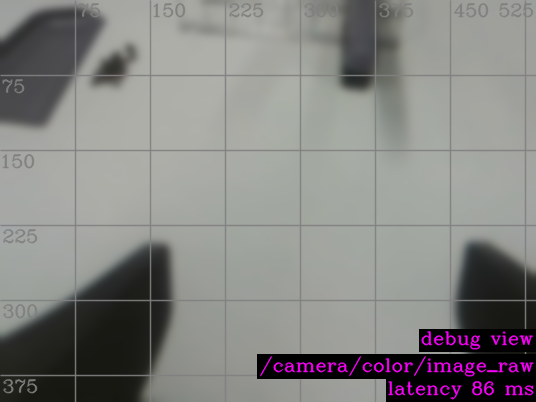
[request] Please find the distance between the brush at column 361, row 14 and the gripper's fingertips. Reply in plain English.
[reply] About 36.4 centimetres from the brush at column 361, row 14.
